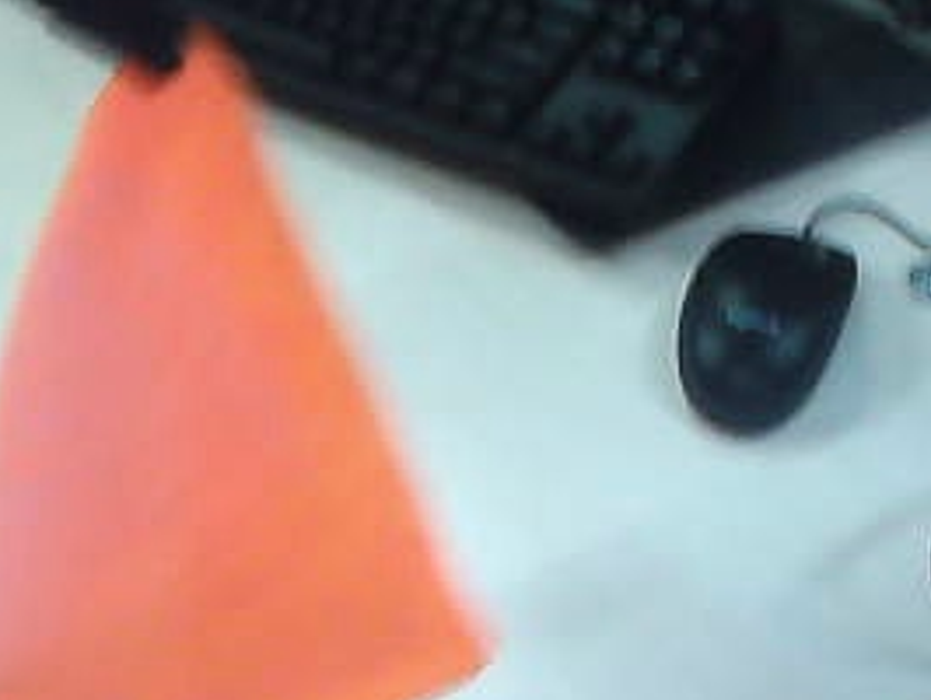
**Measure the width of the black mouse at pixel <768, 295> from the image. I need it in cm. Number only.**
5.9

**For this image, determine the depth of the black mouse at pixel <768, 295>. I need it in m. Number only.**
0.612

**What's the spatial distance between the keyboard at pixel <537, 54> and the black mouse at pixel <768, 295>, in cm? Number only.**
16.8

